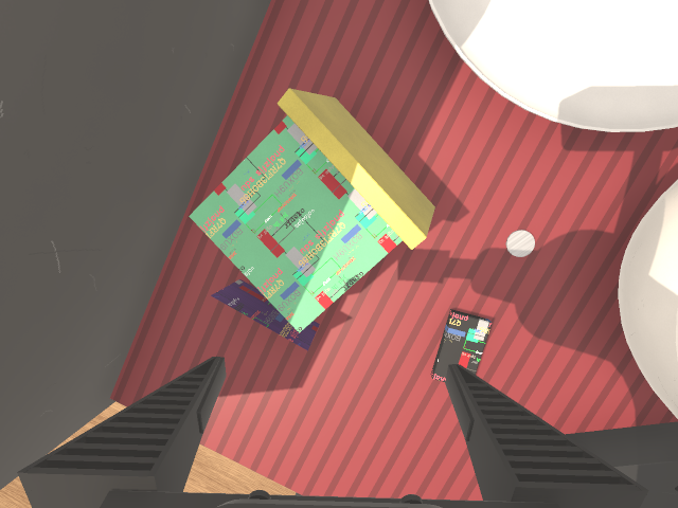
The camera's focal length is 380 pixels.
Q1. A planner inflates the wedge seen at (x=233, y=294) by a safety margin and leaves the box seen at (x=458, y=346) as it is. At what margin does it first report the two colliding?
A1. ~95 mm

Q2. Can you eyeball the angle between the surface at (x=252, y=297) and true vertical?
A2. ~0 degrees

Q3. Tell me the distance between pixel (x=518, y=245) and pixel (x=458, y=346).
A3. ~88 mm

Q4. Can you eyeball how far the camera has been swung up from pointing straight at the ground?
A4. ~9 degrees

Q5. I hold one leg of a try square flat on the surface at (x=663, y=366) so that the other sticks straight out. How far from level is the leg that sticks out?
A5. ~2 degrees

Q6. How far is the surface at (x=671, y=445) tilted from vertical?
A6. ~0 degrees

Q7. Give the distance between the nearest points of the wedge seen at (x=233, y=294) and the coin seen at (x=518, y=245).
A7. ~154 mm

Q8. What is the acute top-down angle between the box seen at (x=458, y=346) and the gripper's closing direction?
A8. ~78 degrees

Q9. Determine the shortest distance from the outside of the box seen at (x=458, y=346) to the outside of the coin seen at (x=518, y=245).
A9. ~52 mm

